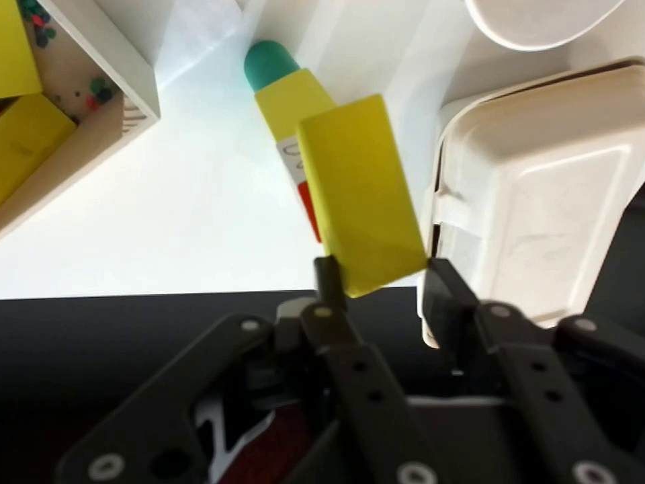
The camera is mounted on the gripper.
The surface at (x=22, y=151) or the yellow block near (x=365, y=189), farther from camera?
The surface at (x=22, y=151).
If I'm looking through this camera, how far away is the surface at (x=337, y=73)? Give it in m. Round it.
0.31 m.
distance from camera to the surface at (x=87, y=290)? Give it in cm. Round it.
36 cm.
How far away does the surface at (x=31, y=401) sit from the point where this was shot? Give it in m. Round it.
0.70 m.
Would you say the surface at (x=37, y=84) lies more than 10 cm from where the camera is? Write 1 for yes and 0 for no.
1
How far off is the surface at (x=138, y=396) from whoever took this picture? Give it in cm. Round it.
9 cm.
